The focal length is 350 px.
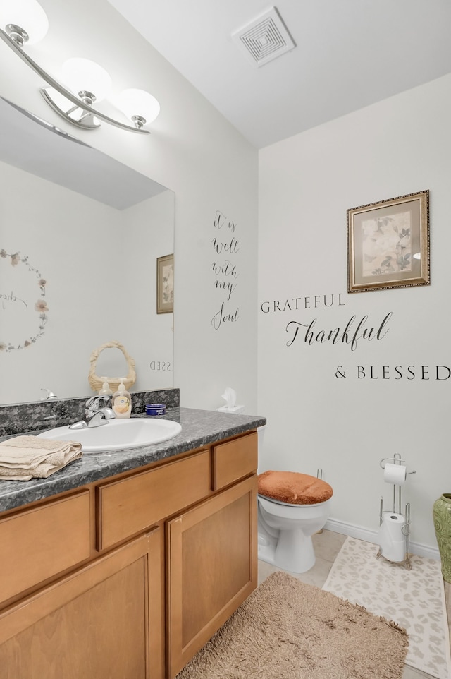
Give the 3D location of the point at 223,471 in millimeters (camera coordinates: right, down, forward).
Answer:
(-7, 519, 1397)

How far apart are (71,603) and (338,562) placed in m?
1.64

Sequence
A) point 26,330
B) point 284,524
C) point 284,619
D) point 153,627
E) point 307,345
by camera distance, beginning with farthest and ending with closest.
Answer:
point 307,345 > point 284,524 > point 284,619 > point 26,330 > point 153,627

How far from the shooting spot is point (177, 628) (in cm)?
117

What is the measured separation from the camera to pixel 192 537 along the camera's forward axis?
1.25m

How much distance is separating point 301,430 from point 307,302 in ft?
2.98

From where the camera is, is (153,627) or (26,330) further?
(26,330)

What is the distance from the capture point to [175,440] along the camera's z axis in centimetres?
121

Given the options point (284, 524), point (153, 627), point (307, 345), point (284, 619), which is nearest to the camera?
point (153, 627)

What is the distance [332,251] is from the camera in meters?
2.41

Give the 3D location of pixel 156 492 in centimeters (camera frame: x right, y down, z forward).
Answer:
(-21, 47, 109)

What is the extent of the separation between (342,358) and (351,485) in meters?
0.83

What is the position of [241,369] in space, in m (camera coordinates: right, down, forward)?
(0.11, 0.21, 2.53)

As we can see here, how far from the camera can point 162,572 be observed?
1130 millimetres

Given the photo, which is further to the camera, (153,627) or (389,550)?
(389,550)

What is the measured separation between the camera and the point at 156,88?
6.20ft

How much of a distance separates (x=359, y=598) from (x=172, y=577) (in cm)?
110

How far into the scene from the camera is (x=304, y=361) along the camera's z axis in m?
2.50

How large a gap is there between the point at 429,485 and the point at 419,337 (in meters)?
0.86

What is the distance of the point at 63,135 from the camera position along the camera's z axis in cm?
144

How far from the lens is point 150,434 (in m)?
1.42

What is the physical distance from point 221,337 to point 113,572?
61.0 inches

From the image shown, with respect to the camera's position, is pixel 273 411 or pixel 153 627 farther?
pixel 273 411
